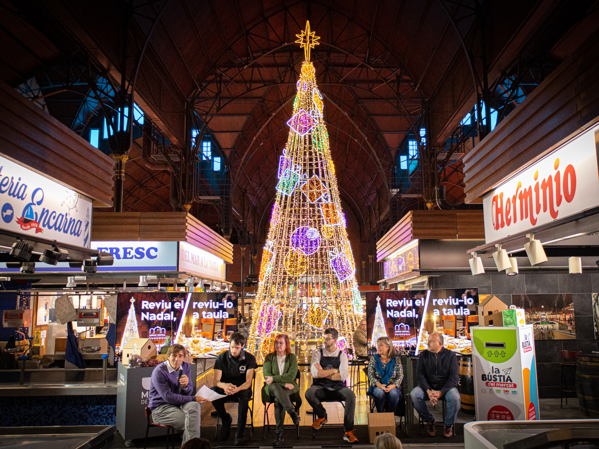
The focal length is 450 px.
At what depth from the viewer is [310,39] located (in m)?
8.75

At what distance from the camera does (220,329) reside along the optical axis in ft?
28.0

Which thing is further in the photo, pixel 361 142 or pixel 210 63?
pixel 361 142

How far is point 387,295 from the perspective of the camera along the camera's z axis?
8.24 m

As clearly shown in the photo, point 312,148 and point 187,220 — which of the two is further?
point 187,220

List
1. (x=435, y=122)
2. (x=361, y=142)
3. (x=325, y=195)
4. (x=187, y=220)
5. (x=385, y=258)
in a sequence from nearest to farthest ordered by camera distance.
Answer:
(x=325, y=195) → (x=187, y=220) → (x=435, y=122) → (x=385, y=258) → (x=361, y=142)

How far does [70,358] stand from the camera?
7830mm

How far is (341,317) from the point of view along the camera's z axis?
890cm

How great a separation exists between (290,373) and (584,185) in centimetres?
406

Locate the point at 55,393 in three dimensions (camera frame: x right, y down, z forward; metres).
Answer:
(-3.39, 2.36, 6.29)

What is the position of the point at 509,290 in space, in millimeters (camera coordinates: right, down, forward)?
(4493, 1423, 9560)

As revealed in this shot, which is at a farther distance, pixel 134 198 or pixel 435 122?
pixel 134 198

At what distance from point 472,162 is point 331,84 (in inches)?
352

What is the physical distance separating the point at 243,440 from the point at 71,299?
482cm

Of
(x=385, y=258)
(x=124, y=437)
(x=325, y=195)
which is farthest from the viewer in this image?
(x=385, y=258)

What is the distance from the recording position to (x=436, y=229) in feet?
35.4

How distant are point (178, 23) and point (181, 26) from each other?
198 mm

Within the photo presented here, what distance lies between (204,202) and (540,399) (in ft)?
54.4

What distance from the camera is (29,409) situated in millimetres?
6391

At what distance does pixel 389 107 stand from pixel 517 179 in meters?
12.9

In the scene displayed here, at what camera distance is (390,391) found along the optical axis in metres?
5.84

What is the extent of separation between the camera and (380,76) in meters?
13.6

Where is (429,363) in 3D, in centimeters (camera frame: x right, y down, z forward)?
(174, 185, 595)
